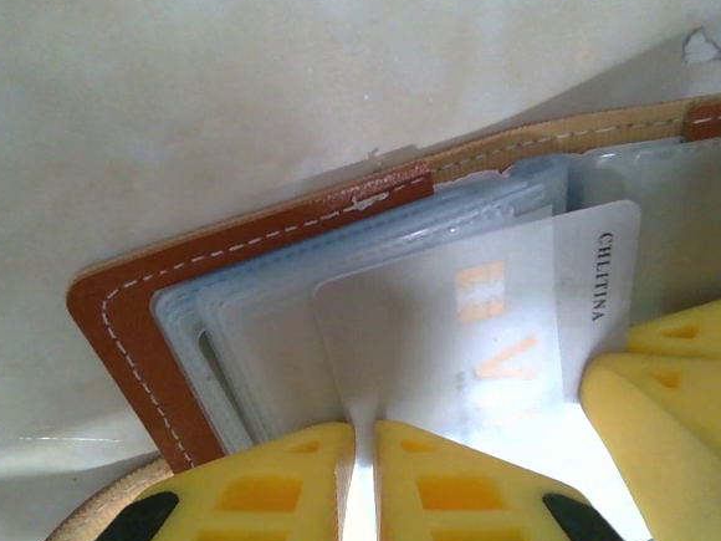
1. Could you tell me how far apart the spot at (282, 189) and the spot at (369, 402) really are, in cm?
4.0
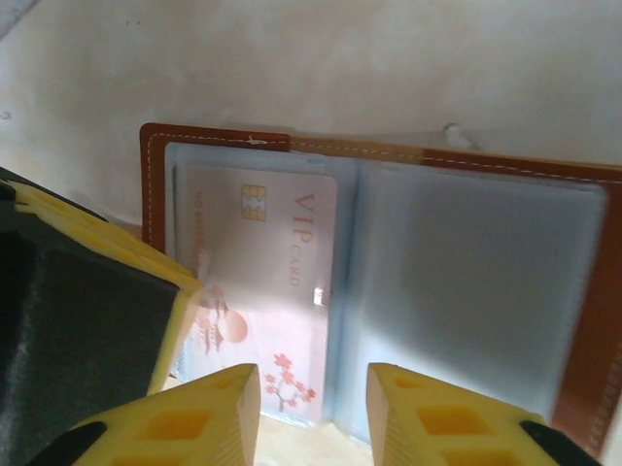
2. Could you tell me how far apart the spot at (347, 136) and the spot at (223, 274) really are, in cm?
6.3
